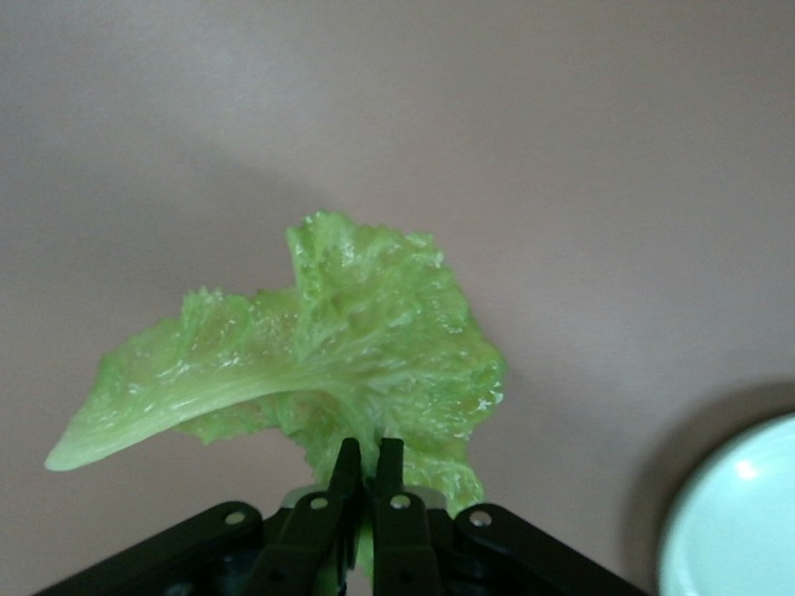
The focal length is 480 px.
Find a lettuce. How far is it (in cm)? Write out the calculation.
Pixel: (368, 353)
Opposite edges: (137, 335), (502, 373)
Size in the image = sqrt((502 - 137)**2 + (373 - 335)**2) = 367 px
Physical size ~ 12.5 cm
Distance = focal length * physical size / size in the image = 480 * 12.5 / 367 = 16.3 cm
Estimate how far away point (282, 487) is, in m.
0.289
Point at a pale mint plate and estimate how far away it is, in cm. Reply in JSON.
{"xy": [729, 530], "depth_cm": 30.2}
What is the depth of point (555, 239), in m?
0.276
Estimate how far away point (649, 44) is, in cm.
26.1
